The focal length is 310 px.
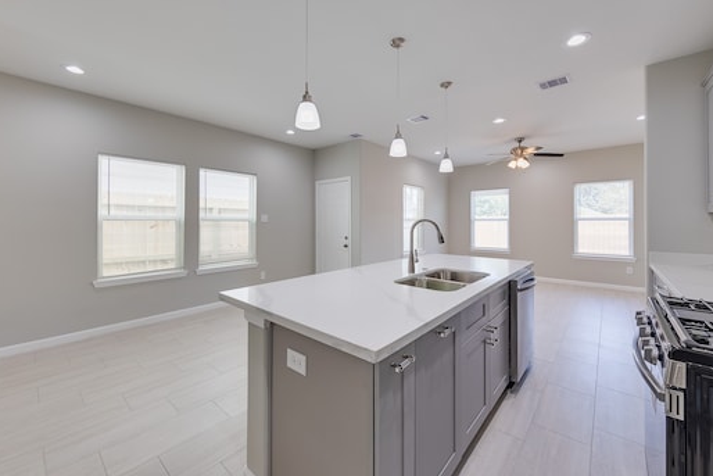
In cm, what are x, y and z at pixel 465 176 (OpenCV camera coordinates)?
(266, -155, 756)

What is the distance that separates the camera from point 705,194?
2.56 meters

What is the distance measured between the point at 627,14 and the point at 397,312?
2574mm

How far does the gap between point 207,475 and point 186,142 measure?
12.6 feet

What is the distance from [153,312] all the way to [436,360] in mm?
3875

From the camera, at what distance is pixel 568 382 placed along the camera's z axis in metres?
2.66

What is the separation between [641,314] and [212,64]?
11.9 feet

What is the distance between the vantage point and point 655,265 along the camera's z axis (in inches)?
105

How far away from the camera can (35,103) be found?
294 cm

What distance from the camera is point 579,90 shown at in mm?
3276

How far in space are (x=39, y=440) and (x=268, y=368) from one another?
5.51 ft

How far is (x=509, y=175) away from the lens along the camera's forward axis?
6.86 metres

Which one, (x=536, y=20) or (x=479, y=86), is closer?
(x=536, y=20)

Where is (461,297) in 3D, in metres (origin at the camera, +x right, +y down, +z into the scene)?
(0.53, 0.29, 1.61)

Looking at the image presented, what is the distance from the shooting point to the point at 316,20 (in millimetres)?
2051

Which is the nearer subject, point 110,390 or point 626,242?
point 110,390

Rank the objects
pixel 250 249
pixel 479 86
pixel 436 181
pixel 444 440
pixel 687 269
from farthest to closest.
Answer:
pixel 436 181 → pixel 250 249 → pixel 479 86 → pixel 687 269 → pixel 444 440

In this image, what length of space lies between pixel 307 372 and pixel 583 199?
22.4 feet

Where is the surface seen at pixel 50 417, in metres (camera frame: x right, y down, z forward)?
(-2.07, 1.20, 2.11)

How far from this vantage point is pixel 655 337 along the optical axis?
1.45m

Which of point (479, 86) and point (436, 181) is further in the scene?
point (436, 181)

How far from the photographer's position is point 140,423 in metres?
2.07

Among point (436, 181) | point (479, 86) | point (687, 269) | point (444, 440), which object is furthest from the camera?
point (436, 181)
